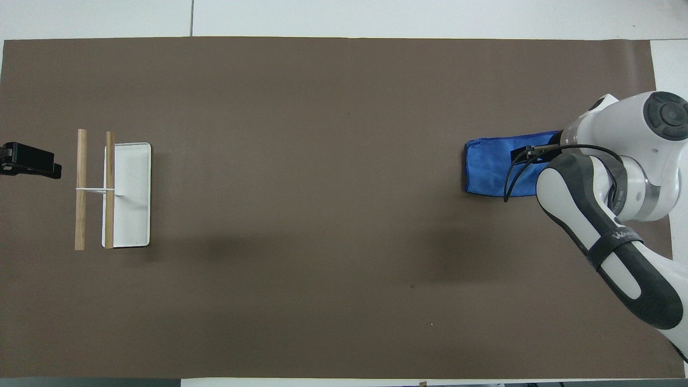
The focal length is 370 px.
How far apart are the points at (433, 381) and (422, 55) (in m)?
0.754
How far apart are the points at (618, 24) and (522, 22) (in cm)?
23.8
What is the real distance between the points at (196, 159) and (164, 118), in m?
0.130
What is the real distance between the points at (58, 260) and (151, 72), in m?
0.486
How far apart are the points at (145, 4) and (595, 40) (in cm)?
111.5
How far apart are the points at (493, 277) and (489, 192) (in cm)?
19.2
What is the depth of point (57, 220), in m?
0.848
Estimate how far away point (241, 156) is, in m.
0.871
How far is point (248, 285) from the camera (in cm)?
83.9
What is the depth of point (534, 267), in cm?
84.0
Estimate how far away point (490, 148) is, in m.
0.856
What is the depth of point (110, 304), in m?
0.824
